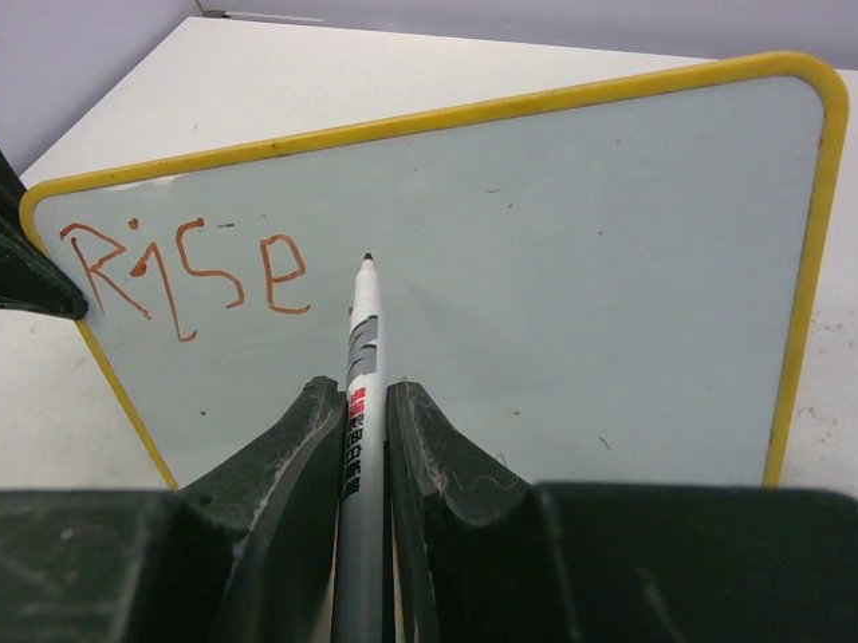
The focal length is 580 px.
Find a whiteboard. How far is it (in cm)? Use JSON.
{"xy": [589, 221], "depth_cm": 19.9}
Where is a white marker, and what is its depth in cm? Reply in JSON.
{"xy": [368, 398], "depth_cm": 13.2}
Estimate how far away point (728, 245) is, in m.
0.19
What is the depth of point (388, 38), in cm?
62.8
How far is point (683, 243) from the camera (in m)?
0.20
